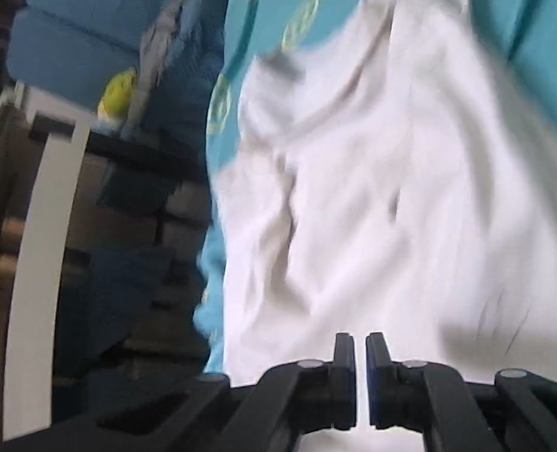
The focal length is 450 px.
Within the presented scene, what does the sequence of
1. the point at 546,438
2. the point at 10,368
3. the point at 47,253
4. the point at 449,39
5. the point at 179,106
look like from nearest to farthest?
1. the point at 546,438
2. the point at 449,39
3. the point at 10,368
4. the point at 47,253
5. the point at 179,106

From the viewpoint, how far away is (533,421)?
2.41 inches

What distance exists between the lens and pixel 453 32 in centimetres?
23.5

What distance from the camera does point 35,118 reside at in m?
0.837

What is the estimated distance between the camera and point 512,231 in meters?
0.169

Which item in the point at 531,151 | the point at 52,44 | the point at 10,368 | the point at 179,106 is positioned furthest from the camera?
the point at 52,44

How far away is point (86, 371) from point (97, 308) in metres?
0.184

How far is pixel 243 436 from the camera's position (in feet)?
0.218

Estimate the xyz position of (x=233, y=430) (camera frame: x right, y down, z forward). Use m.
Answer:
(-0.008, 0.033, 0.068)

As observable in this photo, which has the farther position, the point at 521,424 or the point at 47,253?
the point at 47,253

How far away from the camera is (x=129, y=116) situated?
1.193 meters

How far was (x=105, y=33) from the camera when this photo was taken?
4.358 ft

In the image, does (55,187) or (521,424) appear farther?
(55,187)

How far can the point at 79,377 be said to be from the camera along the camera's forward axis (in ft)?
3.807

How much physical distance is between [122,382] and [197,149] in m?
0.686

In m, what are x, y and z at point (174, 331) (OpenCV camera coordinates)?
(-0.377, 0.366, 1.558)

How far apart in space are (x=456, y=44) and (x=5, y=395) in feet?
2.545

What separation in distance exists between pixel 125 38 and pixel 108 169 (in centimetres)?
43.2

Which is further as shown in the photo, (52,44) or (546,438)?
(52,44)

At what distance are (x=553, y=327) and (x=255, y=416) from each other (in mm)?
122

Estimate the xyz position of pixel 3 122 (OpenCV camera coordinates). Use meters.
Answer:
(-0.574, -0.210, 0.794)

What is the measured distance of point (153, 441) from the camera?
6.4 cm

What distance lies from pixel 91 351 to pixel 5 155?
0.600 meters
